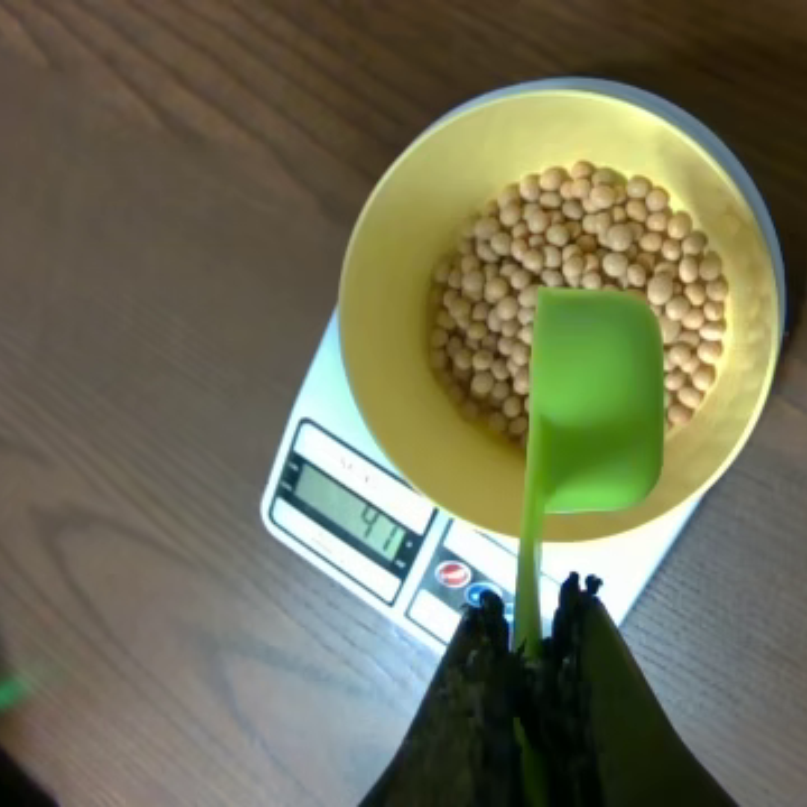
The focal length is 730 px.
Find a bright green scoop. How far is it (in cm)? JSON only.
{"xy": [597, 350], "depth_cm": 12.3}
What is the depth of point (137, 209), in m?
0.328
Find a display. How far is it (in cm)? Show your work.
Pixel: (323, 494)
Endpoints: (299, 478), (399, 546)
Span in pixels = √((399 − 299)² + (546 − 478)²) = 121 px
Actual span ≈ 5.1 cm
Distance = focal length × actual span / span in pixels = 730 × 5.1 / 121 = 30.8 cm
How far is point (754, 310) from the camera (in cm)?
19.2
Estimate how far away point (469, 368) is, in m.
0.234
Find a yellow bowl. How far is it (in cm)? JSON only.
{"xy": [557, 122], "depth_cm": 19.5}
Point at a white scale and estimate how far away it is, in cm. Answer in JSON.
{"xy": [393, 548], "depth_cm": 29.3}
